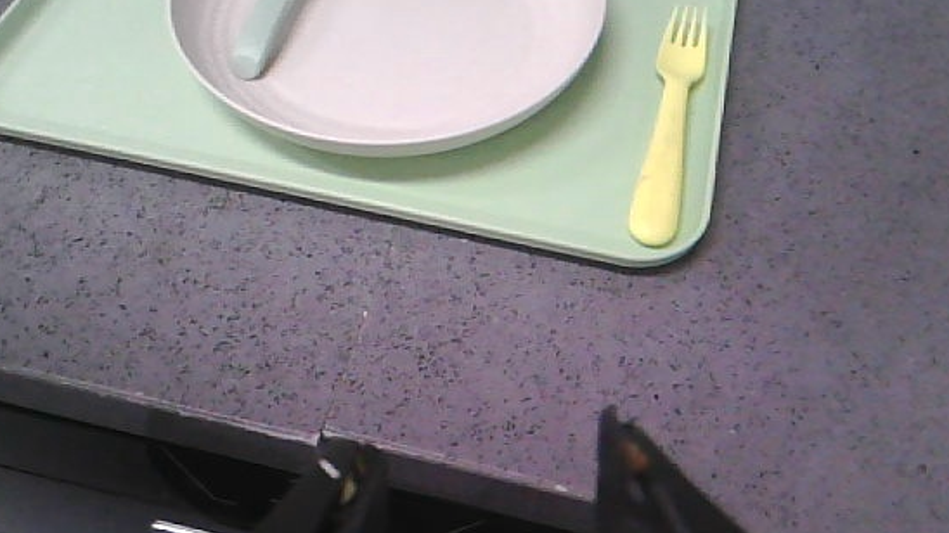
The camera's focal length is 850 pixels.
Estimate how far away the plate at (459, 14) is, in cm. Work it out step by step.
True size ≈ 22.0 cm
Edge pixels: (170, 12), (603, 12)
Apparent size = 603 - 170 = 433 px
Distance = focal length · true size / apparent size = 850 · 22.0 / 433 = 43.2 cm
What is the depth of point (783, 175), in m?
0.416
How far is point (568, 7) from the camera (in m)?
0.469
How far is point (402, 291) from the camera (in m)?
0.375
